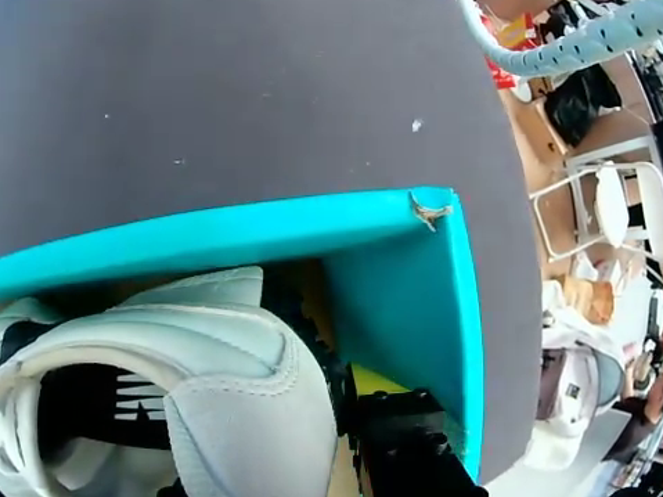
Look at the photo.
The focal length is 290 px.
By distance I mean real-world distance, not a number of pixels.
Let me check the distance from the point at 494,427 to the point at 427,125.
~31.6cm.
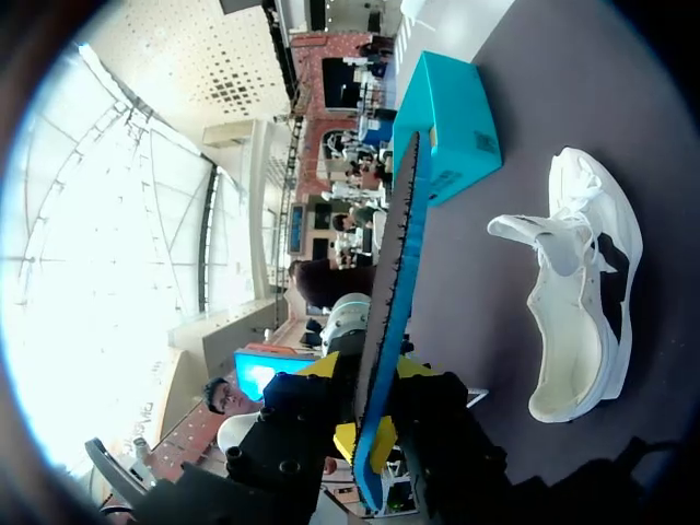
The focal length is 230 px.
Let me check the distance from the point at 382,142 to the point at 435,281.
~445.0cm.
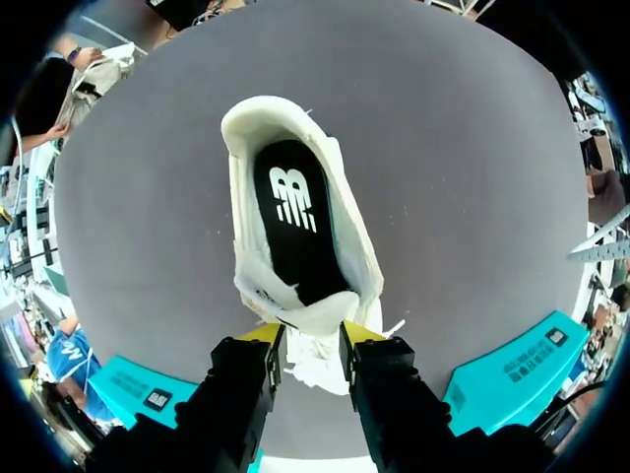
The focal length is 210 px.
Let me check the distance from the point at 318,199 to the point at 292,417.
~36.2cm.
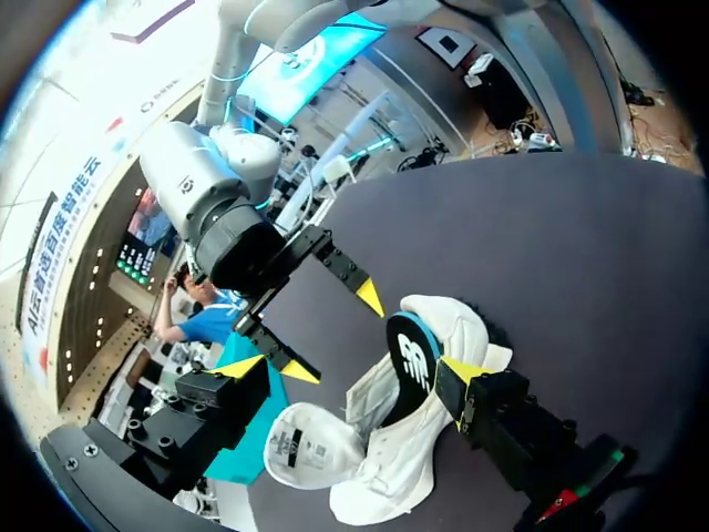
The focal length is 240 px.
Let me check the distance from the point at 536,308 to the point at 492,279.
~7.3cm.
